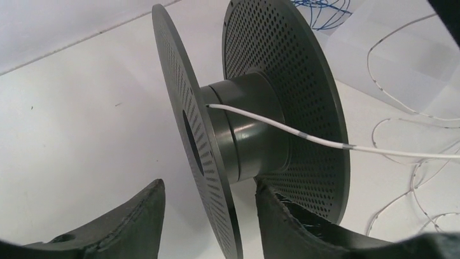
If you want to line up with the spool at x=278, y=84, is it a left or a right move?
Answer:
Right, no doubt.
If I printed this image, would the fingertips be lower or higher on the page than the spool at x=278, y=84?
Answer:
The fingertips are lower in the image.
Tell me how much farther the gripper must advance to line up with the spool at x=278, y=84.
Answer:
Approx. 5.8 centimeters.
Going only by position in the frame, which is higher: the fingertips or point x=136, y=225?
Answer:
In the frame, the fingertips appear higher than point x=136, y=225.
